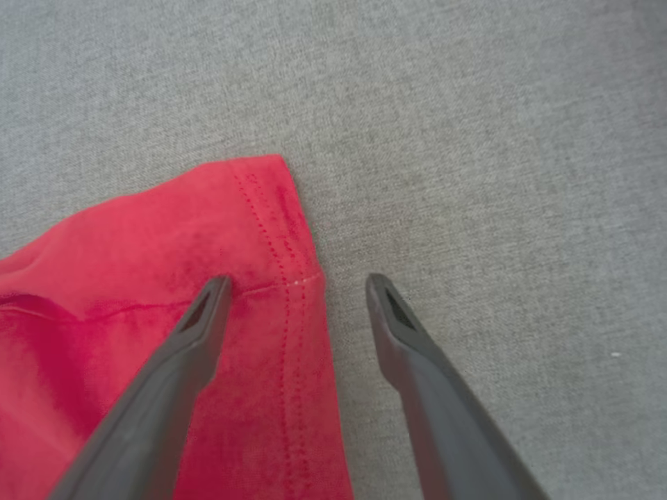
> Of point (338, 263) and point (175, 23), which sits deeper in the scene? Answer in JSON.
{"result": "point (175, 23)"}
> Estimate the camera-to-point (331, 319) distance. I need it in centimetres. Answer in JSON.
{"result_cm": 11.8}
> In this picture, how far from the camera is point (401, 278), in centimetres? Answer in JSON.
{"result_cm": 11.6}
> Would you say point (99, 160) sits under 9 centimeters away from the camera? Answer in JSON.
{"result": false}
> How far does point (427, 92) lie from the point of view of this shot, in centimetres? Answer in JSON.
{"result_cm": 12.3}
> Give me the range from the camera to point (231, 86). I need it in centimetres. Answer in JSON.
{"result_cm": 13.3}
